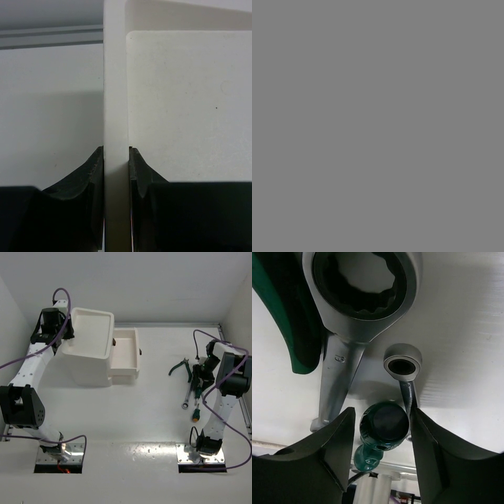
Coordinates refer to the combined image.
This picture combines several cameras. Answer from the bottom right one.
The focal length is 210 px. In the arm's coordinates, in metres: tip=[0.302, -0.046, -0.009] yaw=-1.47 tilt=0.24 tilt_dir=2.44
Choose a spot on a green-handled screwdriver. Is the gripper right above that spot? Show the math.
Green-handled screwdriver: at (385, 427)
Going straight down, the gripper lands at: (382, 410)
Gap right in the picture ≈ 0.005 m
Gap up in the picture ≈ 0.014 m (measured in the arm's xy plane; from this camera angle, the point appears below the landing spot)
Picture right, in the arm's axes = (cos(yaw), sin(yaw)) = (cos(-1.47), sin(-1.47)) = (0.101, -0.995)
Picture up, in the arm's axes = (-sin(yaw), cos(yaw)) = (0.995, 0.101)
Move = gap right * picture right + gap up * picture up = 0.005 * (0.101, -0.995) + 0.014 * (0.995, 0.101) = (0.014, -0.004) m
Target = tip + move = (0.302, -0.046) + (0.014, -0.004) = (0.316, -0.050) m
Length of the move = sqrt(0.014^2 + (-0.004)^2) = 0.015 m
Lined up (within 0.02 m)? 0.015 < 0.02, so yes
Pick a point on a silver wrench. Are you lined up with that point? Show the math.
Silver wrench: at (356, 298)
Going straight down, the gripper lands at: (382, 410)
Gap right in the picture ≈ -0.008 m
Gap up in the picture ≈ 0.092 m
Picture right, in the arm's axes = (cos(yaw), sin(yaw)) = (cos(-1.47), sin(-1.47)) = (0.101, -0.995)
Picture up, in the arm's axes = (-sin(yaw), cos(yaw)) = (0.995, 0.101)
Move = gap right * picture right + gap up * picture up = -0.008 * (0.101, -0.995) + 0.092 * (0.995, 0.101) = (0.091, 0.017) m
Target = tip + move = (0.302, -0.046) + (0.091, 0.017) = (0.393, -0.029) m
Length of the move = sqrt(0.091^2 + 0.017^2) = 0.093 m
Lined up (within 0.02 m)? 0.093 >= 0.02, so no
